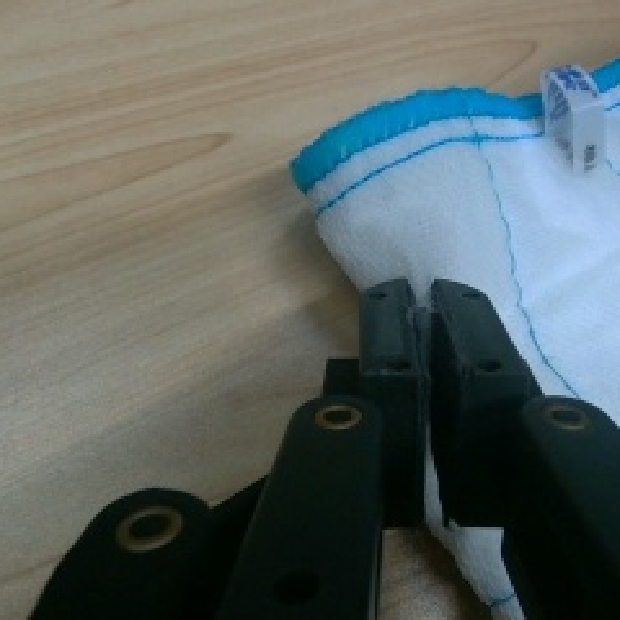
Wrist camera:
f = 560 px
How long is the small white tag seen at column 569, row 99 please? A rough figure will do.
2 cm.
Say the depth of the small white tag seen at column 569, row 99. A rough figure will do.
12 cm.
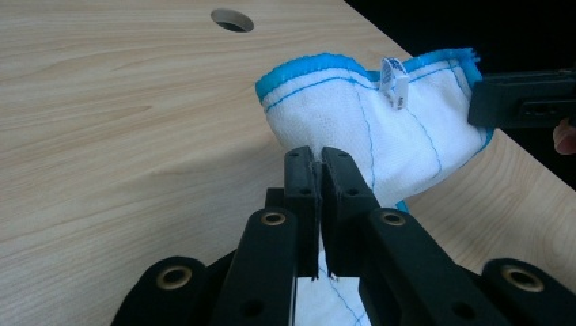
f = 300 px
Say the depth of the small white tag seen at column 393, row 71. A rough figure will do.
13 cm.
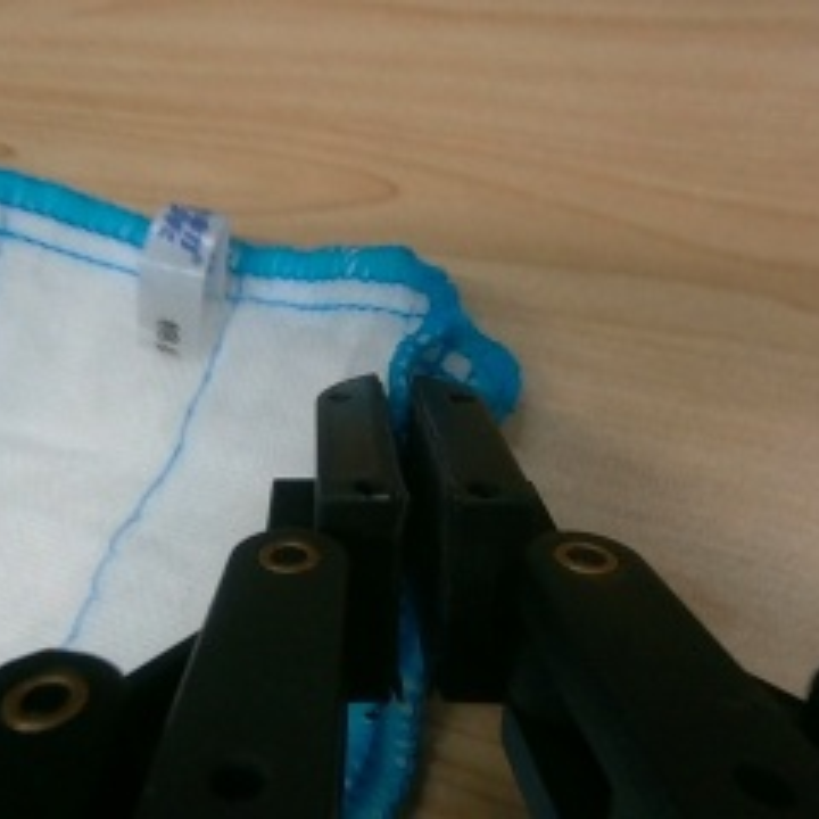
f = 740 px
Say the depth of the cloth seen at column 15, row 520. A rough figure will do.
12 cm.
